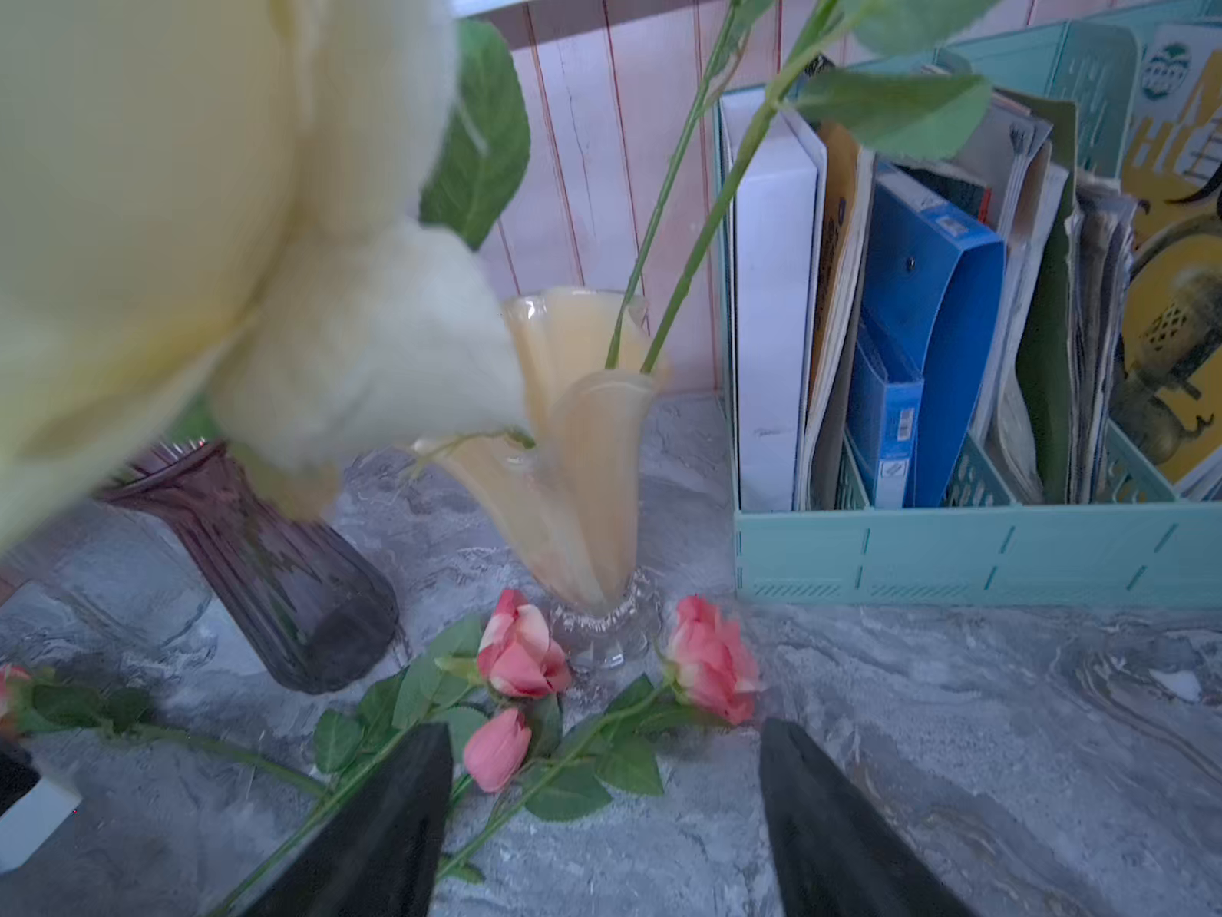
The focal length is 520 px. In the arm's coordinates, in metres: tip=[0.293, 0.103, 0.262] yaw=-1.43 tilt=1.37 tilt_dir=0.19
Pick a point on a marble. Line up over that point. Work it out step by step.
Marble: pixel (1107, 763)
Where the gripper would land: below the picture
Gap right in the picture ≈ 0.231 m
Gap up in the picture ≈ 0.089 m
Picture right, in the arm's axes = (cos(yaw), sin(yaw)) = (cos(-1.43), sin(-1.43)) = (0.140, -0.990)
Picture up, in the arm's axes = (-sin(yaw), cos(yaw)) = (0.990, 0.140)
Move = gap right × picture right + gap up × picture up = 0.231 × (0.140, -0.990) + 0.089 × (0.990, 0.140) = (0.120, -0.216) m
Goal = tip + move = (0.293, 0.103) + (0.120, -0.216) = (0.413, -0.113) m
Distance to move = √(0.120² + (-0.216)²) = 0.247 m
Lined up to begin with (within 0.02 m)? 0.247 ≥ 0.02, so no
